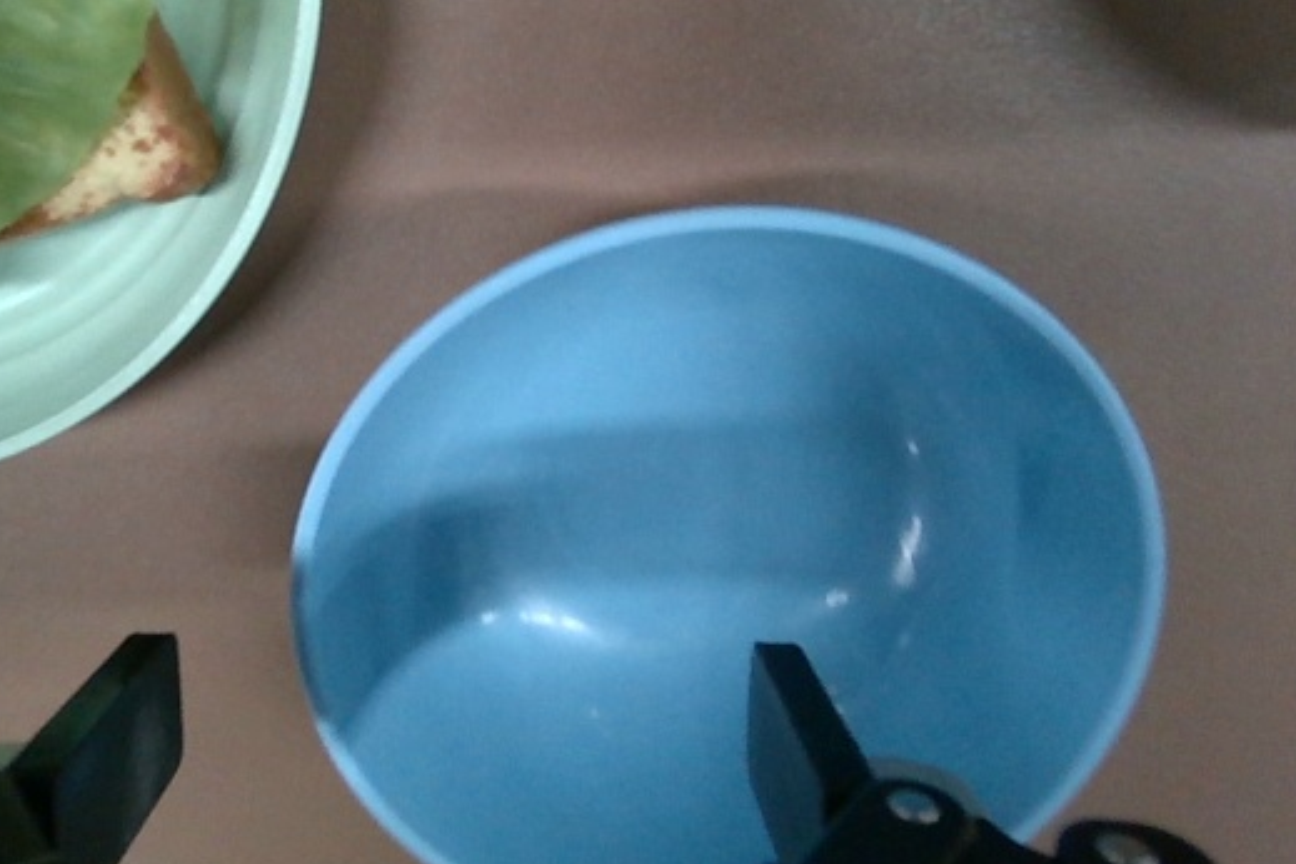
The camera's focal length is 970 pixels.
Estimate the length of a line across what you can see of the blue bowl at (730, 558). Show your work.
True size: about 13.4 cm
Edges: (300, 656), (1148, 454)
Apparent size = sqrt((1148 - 300)^2 + (656 - 454)^2) = 872 px
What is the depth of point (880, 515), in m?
0.20
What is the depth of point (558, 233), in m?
0.19
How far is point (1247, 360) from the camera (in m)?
0.20
